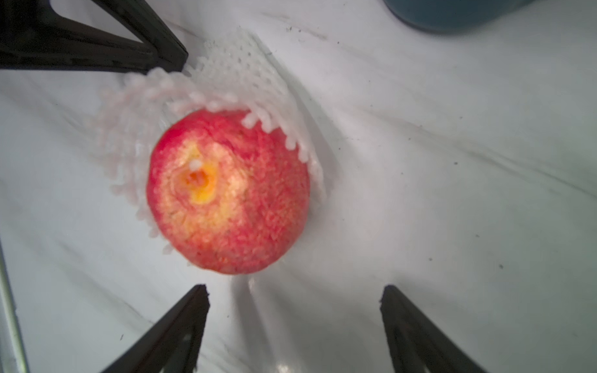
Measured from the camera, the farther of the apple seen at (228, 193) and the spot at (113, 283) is the spot at (113, 283).
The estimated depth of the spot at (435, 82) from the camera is 11.5 cm.
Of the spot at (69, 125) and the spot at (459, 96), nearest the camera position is the spot at (459, 96).
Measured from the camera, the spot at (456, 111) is 11.2 cm away.
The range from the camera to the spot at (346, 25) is 12.4 cm.
